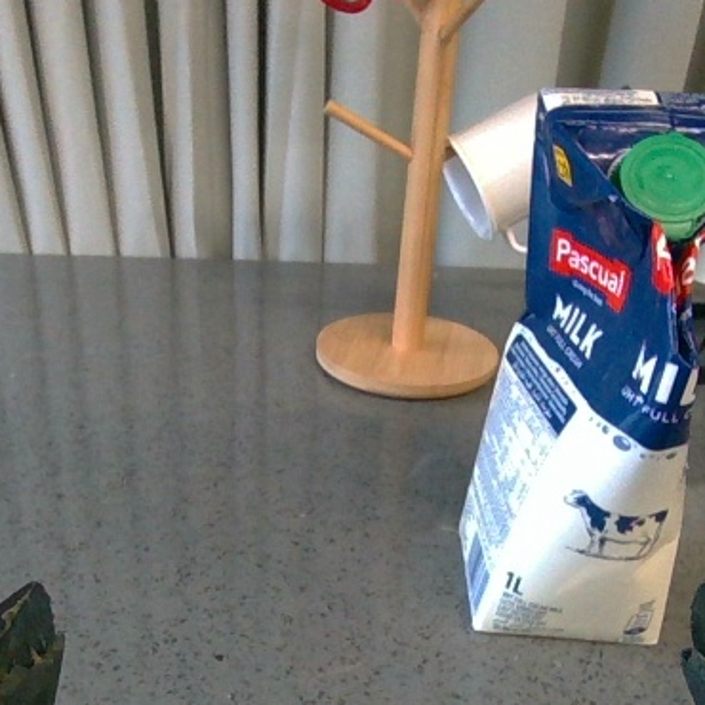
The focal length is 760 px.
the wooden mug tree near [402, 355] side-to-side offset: Right: 0.069 m.
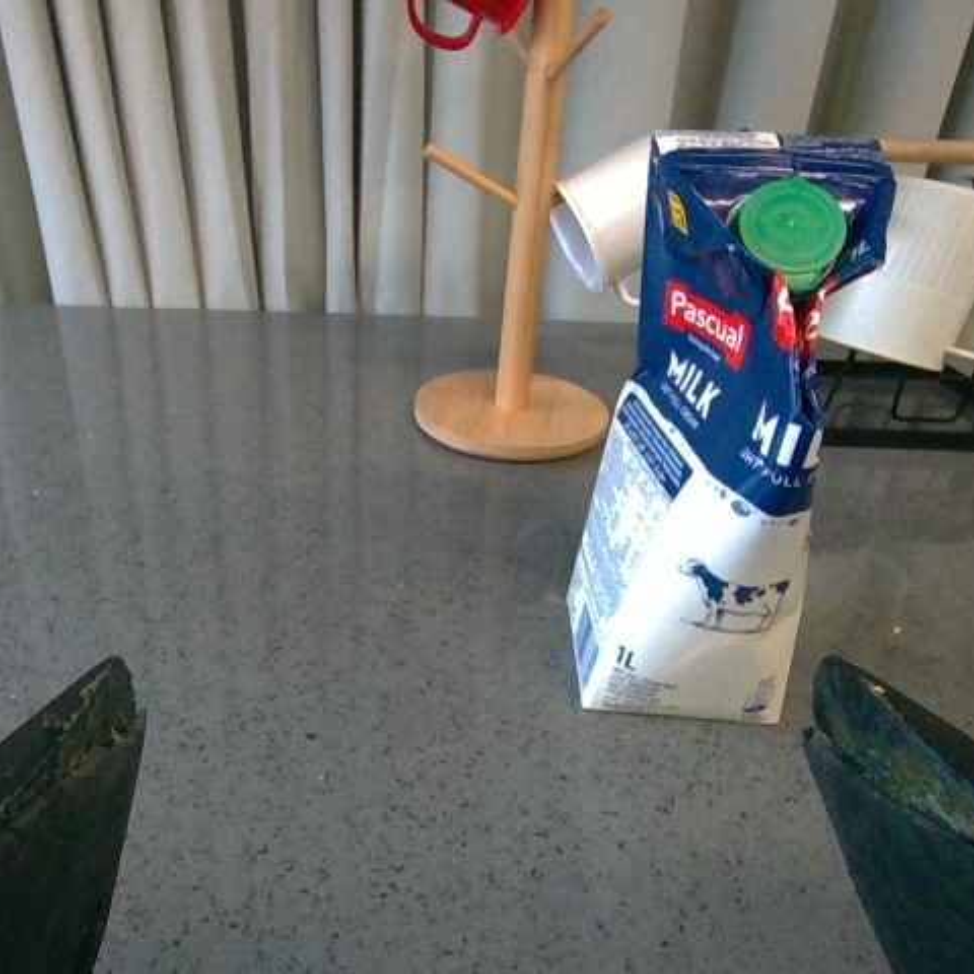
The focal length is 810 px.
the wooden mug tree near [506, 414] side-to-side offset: Right: 0.068 m.
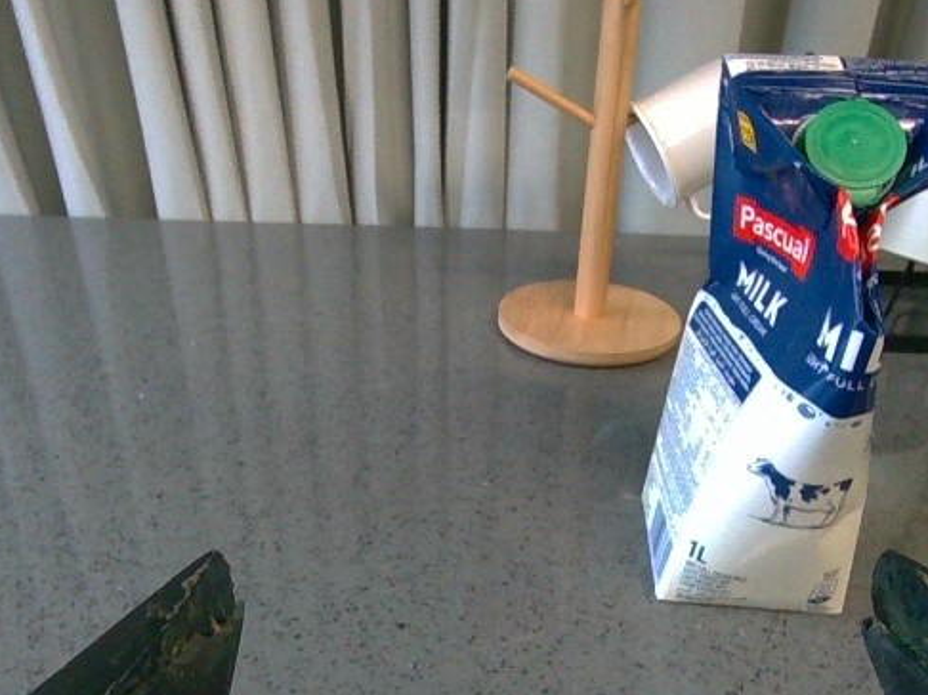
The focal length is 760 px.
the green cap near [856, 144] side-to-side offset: Right: 0.108 m.
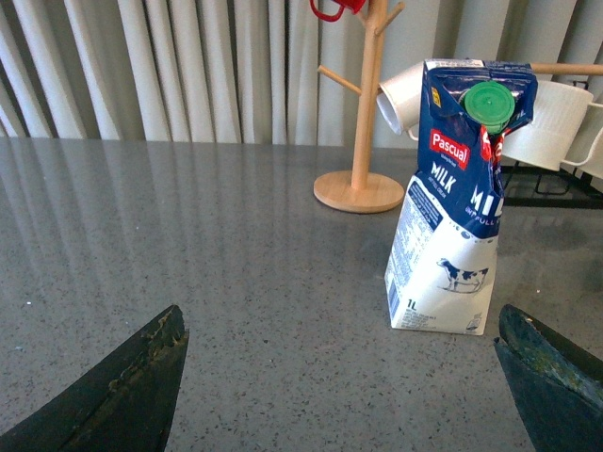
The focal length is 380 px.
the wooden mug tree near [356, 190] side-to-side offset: Right: 0.069 m.
